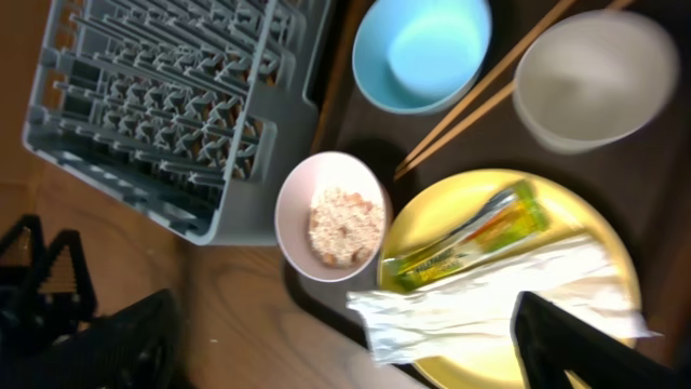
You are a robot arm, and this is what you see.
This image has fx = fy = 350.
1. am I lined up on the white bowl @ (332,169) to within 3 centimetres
No
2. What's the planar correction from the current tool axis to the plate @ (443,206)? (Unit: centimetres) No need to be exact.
Right: 9 centimetres, down: 7 centimetres
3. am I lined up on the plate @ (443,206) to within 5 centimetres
No
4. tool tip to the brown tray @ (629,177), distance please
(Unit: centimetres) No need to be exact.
27 centimetres
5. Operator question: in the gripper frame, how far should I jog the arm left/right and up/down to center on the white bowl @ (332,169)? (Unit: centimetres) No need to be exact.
Left: 1 centimetre, then down: 5 centimetres
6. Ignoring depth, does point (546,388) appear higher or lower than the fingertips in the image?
Lower
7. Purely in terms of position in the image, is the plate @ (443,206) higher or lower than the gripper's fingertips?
Higher
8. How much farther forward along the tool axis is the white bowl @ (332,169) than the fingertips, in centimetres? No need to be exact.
26 centimetres
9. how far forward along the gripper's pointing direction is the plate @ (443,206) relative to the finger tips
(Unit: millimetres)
210 millimetres
